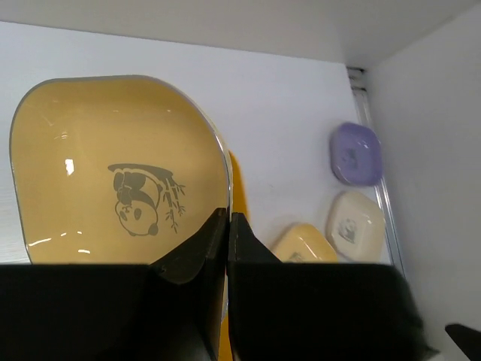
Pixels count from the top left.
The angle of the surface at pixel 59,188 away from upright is 73 degrees.
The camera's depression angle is 61 degrees.
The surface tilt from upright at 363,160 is 78 degrees.
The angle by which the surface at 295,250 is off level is 2 degrees.
